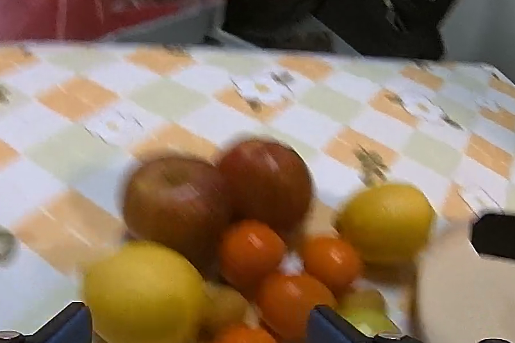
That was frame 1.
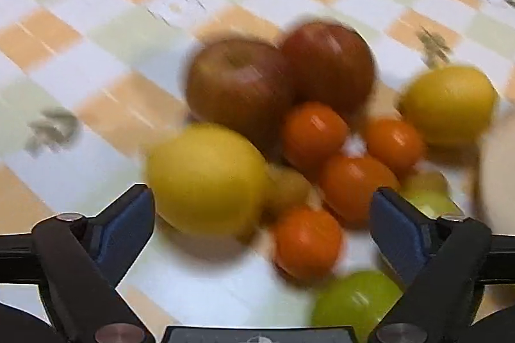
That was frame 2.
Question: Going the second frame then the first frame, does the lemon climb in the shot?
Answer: no

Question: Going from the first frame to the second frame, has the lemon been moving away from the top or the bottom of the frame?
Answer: the bottom

